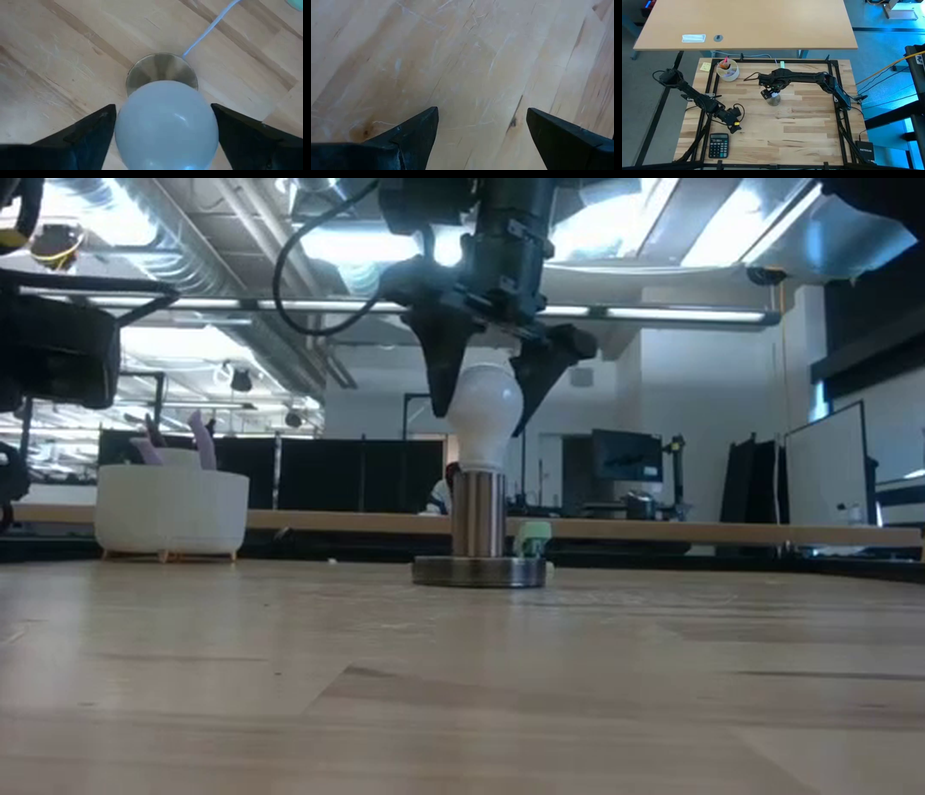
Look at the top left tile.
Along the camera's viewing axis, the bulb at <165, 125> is 84 mm out.
